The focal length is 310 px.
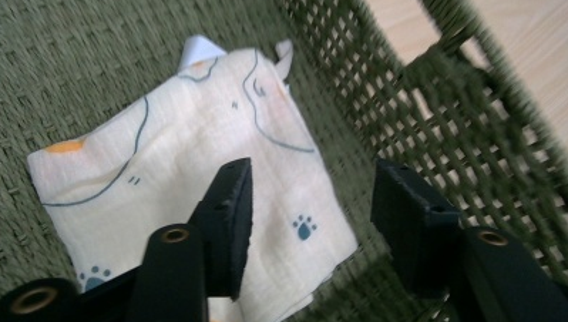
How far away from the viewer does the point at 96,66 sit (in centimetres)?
18.5

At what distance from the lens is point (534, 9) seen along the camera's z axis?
34.8 centimetres

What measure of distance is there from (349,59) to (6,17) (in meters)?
0.203

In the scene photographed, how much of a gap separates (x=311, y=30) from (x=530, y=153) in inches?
5.96

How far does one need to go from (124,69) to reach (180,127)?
5.8 centimetres

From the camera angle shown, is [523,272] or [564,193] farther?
[564,193]

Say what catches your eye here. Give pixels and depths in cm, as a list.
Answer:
- basket wall (442, 100): 15.5 cm
- cloth (177, 164): 17.0 cm

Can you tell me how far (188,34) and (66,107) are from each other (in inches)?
3.44

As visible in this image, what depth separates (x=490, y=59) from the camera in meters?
0.125

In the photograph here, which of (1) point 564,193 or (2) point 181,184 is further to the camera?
(2) point 181,184

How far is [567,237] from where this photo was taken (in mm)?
133

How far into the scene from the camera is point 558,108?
12.61 inches

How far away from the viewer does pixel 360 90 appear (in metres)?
0.203

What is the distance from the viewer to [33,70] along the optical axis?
17.4 centimetres

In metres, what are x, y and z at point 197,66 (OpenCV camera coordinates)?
(-0.051, -0.056, 0.182)

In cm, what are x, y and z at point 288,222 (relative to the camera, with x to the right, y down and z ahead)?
(0.3, 3.7, 18.3)

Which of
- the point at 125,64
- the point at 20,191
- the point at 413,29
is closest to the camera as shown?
the point at 20,191

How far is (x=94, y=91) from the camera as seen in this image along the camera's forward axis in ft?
0.595
